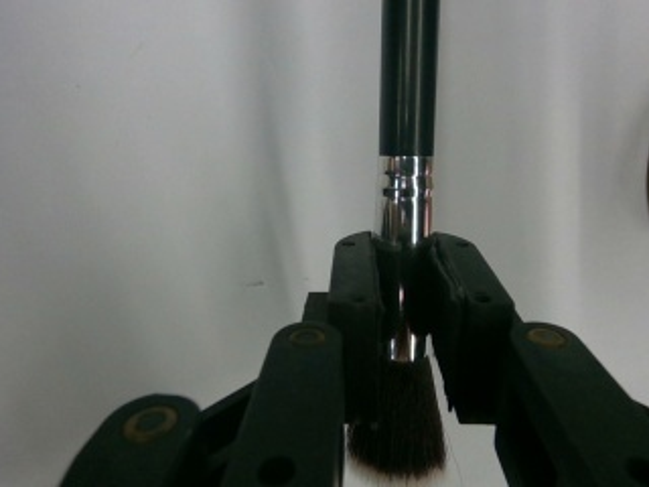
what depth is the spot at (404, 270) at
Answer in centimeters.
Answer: Around 9.3 cm.
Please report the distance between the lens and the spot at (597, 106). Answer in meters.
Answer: That's 0.168 m.
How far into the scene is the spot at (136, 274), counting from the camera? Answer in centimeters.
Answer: I'd say 16.6 cm.
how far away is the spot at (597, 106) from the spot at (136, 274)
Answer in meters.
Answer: They're about 0.190 m apart.
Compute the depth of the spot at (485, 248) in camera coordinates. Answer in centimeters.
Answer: Roughly 18.0 cm.
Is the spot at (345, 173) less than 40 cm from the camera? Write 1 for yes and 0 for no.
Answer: 1
